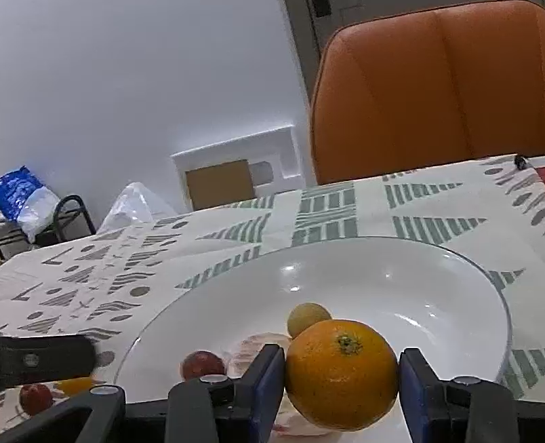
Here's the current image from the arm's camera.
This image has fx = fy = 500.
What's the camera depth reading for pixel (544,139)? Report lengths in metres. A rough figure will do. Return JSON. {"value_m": 0.69}
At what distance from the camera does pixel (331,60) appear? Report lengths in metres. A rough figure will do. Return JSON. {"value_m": 0.73}
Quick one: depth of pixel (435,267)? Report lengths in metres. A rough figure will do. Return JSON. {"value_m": 0.28}
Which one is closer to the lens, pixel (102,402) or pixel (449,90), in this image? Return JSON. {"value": "pixel (102,402)"}
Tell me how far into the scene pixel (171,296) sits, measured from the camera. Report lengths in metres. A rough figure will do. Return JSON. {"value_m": 0.41}
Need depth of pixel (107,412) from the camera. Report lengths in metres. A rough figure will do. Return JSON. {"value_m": 0.08}
